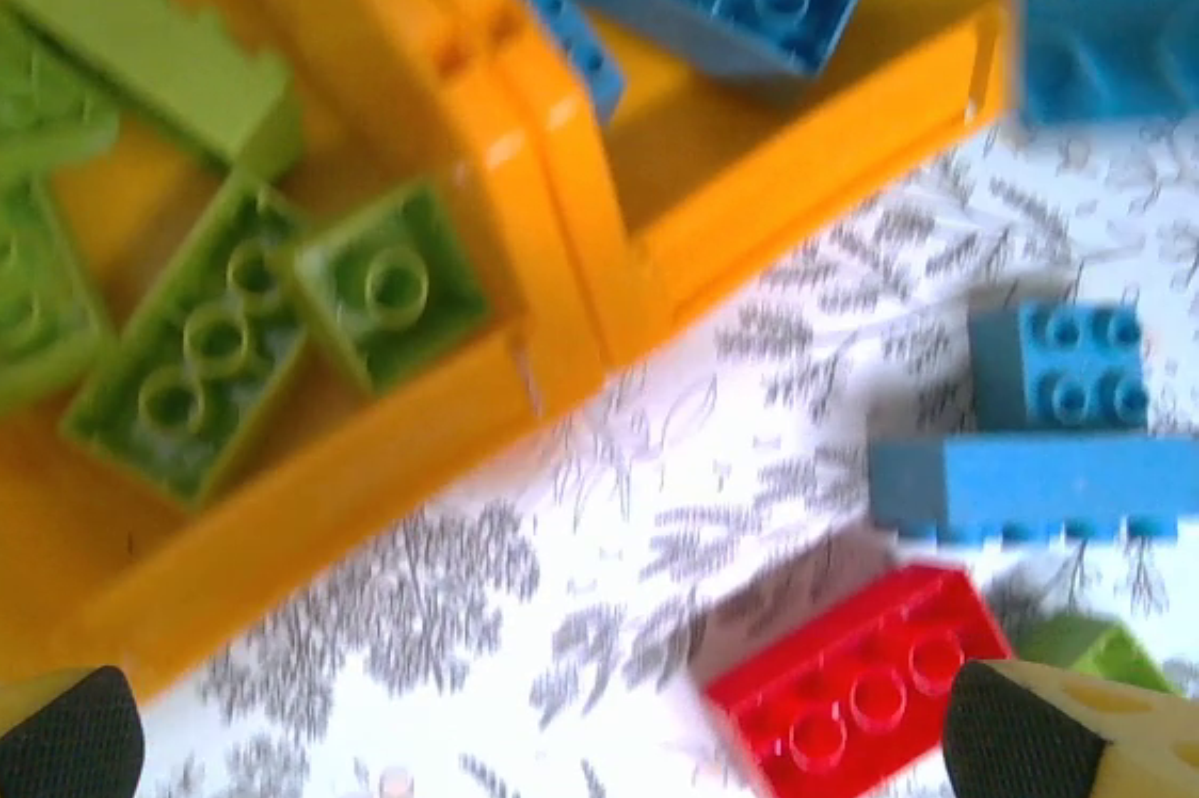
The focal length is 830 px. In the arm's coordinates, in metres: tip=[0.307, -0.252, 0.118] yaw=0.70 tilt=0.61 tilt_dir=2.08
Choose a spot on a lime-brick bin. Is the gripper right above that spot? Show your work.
Lime-brick bin: pixel (325, 506)
Where the gripper would land: (480, 613)
Offset right in the image ~ -0.032 m
Offset up in the image ~ 0.024 m
Image right, in the arm's axes = (cos(yaw), sin(yaw)) = (cos(0.70), sin(0.70)) = (0.765, 0.644)
Image up, in the arm's axes = (-sin(yaw), cos(yaw)) = (-0.644, 0.765)
Move = offset right * image right + offset up * image up = -0.032 * (0.765, 0.644) + 0.024 * (-0.644, 0.765) = (-0.040, -0.002) m
Goal = tip + move = (0.307, -0.252) + (-0.040, -0.002) = (0.267, -0.254) m
Length of the move = sqrt((-0.040)**2 + (-0.002)**2) = 0.040 m
Lined up (within 0.02 m)? 0.040 >= 0.02, so no
